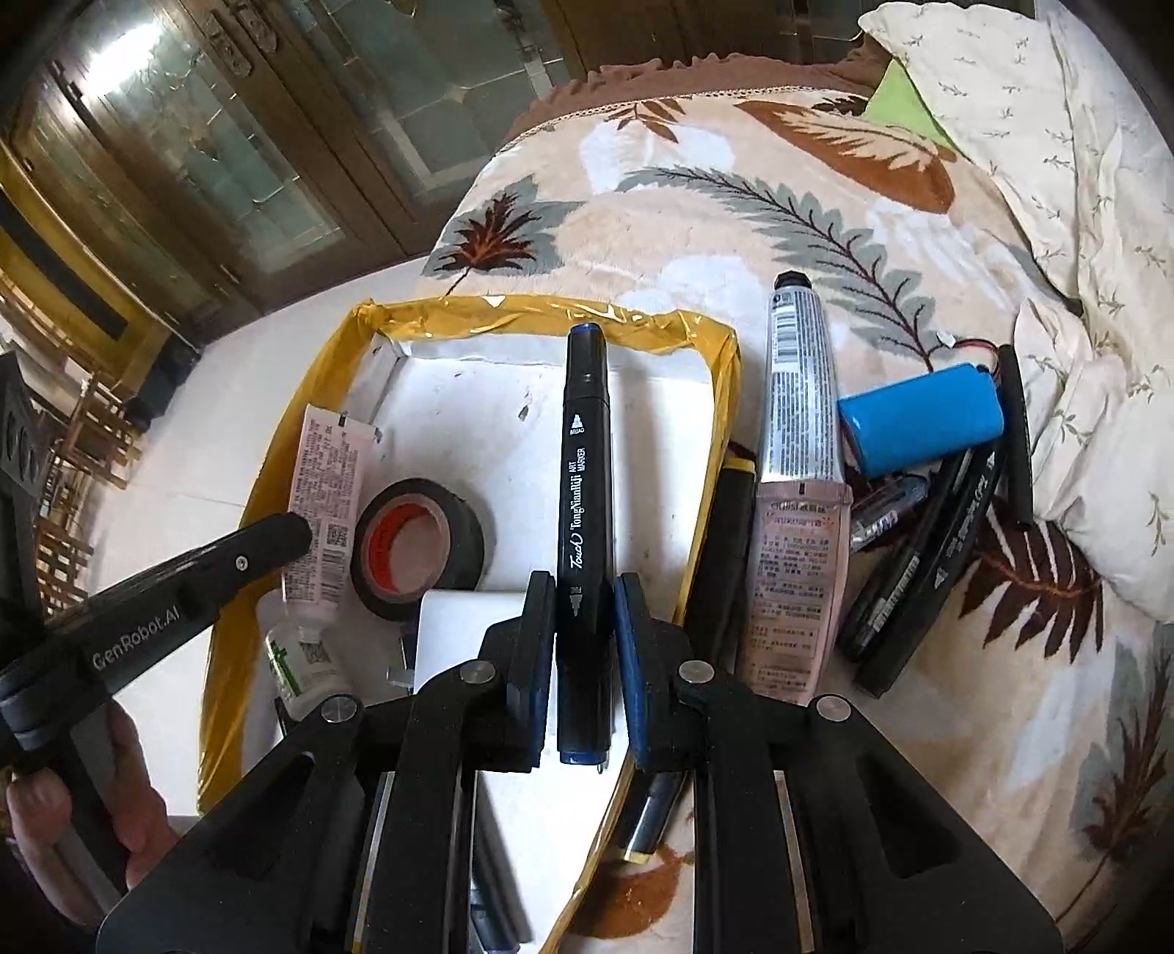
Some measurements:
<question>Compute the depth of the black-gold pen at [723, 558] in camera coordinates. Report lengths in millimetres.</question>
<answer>Looks like 143 mm.</answer>
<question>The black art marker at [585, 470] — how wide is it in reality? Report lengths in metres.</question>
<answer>0.016 m wide.</answer>
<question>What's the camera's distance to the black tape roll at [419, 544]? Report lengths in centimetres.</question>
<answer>Close to 18.6 cm.</answer>
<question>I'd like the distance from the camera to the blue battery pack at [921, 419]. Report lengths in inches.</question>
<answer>About 5.2 in from the camera.</answer>
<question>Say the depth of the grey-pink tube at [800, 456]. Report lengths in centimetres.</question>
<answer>The camera is 15.4 cm from the grey-pink tube at [800, 456].</answer>
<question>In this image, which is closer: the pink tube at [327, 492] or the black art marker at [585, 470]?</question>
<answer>It looks like the black art marker is nearer.</answer>
